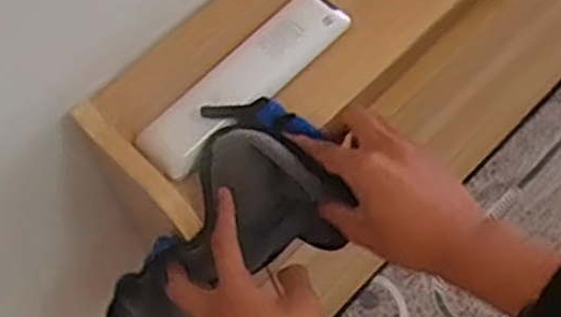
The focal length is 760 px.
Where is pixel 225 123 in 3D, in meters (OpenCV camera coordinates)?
(-0.040, -0.026, 0.558)

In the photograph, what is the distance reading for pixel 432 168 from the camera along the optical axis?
517 millimetres

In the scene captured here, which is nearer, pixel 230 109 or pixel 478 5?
pixel 230 109

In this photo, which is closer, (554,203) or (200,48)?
(200,48)

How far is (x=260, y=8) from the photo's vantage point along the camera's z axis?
0.60m

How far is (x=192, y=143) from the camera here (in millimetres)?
554

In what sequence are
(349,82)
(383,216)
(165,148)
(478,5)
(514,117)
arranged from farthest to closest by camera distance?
(514,117) > (478,5) > (349,82) > (165,148) > (383,216)

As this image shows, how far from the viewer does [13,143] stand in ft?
2.87

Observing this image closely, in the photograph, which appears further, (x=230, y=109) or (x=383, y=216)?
(x=230, y=109)

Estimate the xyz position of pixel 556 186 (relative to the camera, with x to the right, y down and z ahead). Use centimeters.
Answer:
(39.8, 4.0, 111.1)

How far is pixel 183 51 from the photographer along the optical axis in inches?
22.70

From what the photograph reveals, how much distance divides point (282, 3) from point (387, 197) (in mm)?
194

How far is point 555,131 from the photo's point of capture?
1.14 metres

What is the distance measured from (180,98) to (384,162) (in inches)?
6.40

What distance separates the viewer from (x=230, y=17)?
0.59m

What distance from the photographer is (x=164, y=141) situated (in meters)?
0.56

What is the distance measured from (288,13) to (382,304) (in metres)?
0.54

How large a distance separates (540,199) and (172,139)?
0.71m

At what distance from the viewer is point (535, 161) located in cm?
111.6

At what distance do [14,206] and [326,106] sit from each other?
16.90 inches

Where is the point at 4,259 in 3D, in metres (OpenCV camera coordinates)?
(-0.320, 0.117, 0.876)

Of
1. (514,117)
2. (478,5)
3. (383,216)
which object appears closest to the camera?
(383,216)

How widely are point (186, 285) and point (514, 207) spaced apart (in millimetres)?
687
